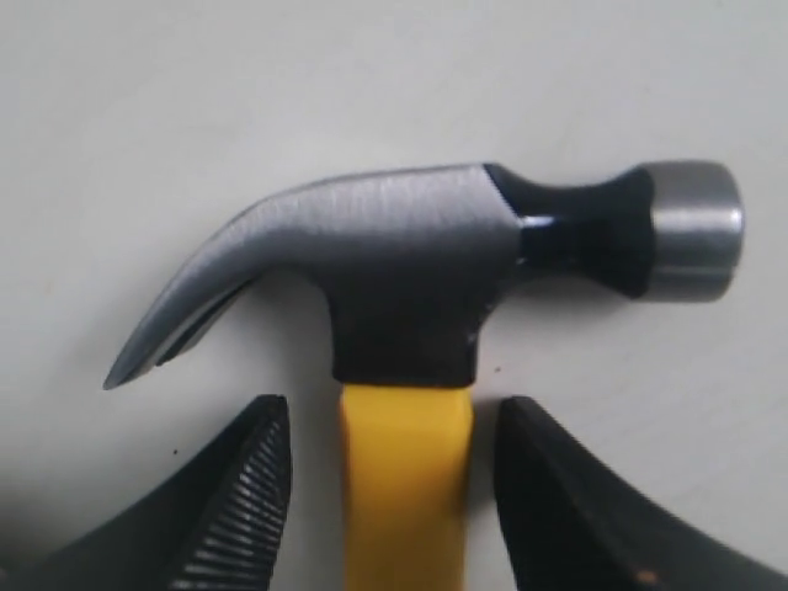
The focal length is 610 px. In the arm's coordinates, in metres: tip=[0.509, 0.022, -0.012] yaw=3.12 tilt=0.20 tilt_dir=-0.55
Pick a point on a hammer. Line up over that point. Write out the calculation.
Hammer: pixel (414, 253)
Spot straight below the gripper: (389, 433)
Offset right in the image ≈ 0.005 m
Offset up in the image ≈ 0.039 m
Image right, in the arm's axes = (cos(yaw), sin(yaw)) = (cos(3.12), sin(3.12)) = (-1.000, 0.022)
Image up, in the arm's axes = (-sin(yaw), cos(yaw)) = (-0.022, -1.000)
Move = offset right × image right + offset up × image up = 0.005 × (-1.000, 0.022) + 0.039 × (-0.022, -1.000) = (-0.006, -0.039) m
New position = tip + move = (0.509, 0.022) + (-0.006, -0.039) = (0.503, -0.017) m
Distance to move = √((-0.006)² + (-0.039)²) = 0.039 m
Lined up to begin with (within 0.02 m)? 0.039 ≥ 0.02, so no
